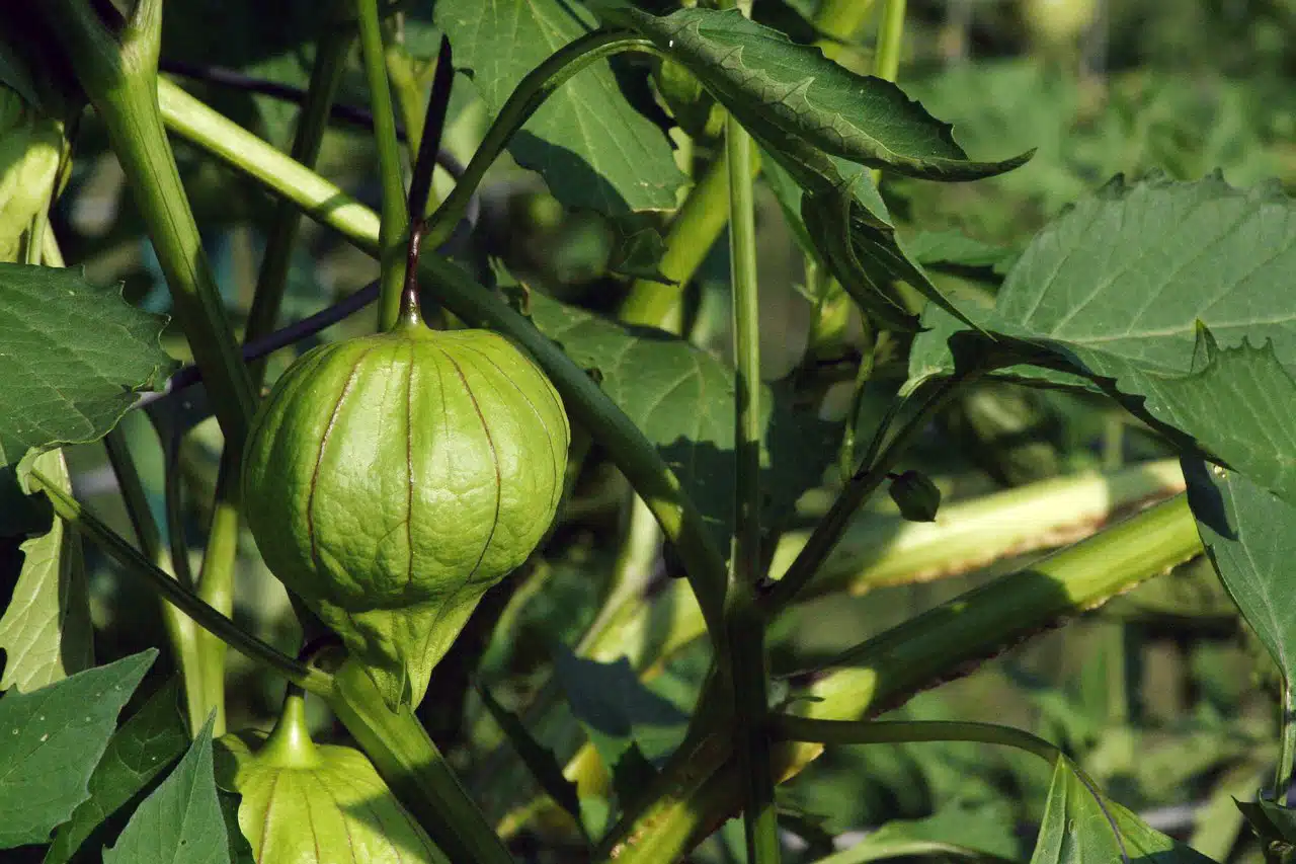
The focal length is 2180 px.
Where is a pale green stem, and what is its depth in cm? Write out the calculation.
Pixel: (254, 329)
Edges: (218, 734), (327, 33)
Span in the image = √((327 − 218)² + (734 − 33)²) = 709 px
Real span ≈ 10.0 cm
Depth = focal length × real span / span in the image = 2180 × 10.0 / 709 = 30.7 cm
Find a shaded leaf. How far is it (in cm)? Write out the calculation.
Pixel: (126, 768)
Edges: (51, 863), (180, 692)
Span in the image = √((180 − 51)² + (863 − 692)²) = 214 px
Real span ≈ 2.5 cm
Depth = focal length × real span / span in the image = 2180 × 2.5 / 214 = 25.5 cm
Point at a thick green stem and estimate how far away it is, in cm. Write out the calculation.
Pixel: (745, 516)
Edges: (735, 121), (755, 863)
Span in the image = √((755 − 735)² + (863 − 121)²) = 742 px
Real span ≈ 9.3 cm
Depth = focal length × real span / span in the image = 2180 × 9.3 / 742 = 27.3 cm
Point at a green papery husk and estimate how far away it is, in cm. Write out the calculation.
Pixel: (316, 800)
Edges: (218, 752), (443, 863)
Span in the image = √((443 − 218)² + (863 − 752)²) = 251 px
Real span ≈ 3.0 cm
Depth = focal length × real span / span in the image = 2180 × 3.0 / 251 = 26.1 cm
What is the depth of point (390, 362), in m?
0.24
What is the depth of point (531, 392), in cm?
24.3
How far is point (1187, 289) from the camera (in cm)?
28.3
